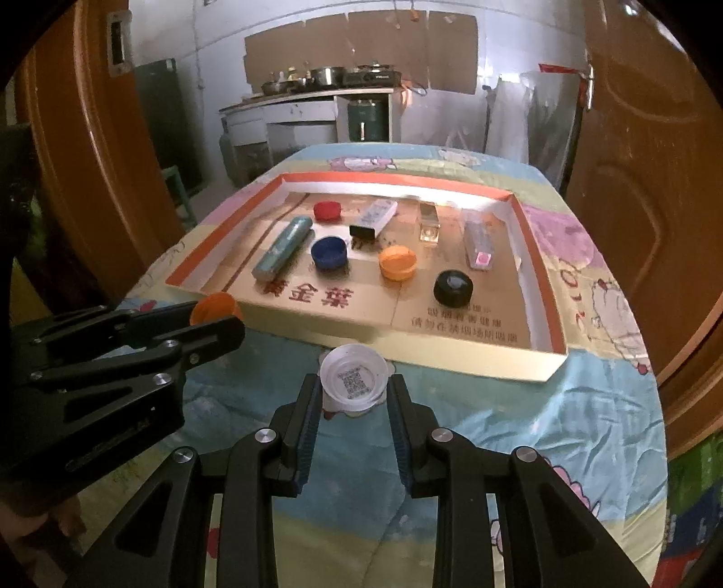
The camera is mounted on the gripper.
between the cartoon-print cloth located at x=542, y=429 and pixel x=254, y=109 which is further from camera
pixel x=254, y=109

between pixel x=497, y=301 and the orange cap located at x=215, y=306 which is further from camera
pixel x=497, y=301

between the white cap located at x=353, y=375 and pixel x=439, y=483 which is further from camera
the white cap located at x=353, y=375

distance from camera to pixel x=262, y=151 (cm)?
~168.8 centimeters

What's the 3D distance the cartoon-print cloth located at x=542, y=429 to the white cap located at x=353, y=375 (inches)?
~4.7 inches

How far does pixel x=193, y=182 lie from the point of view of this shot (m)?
~2.228 meters

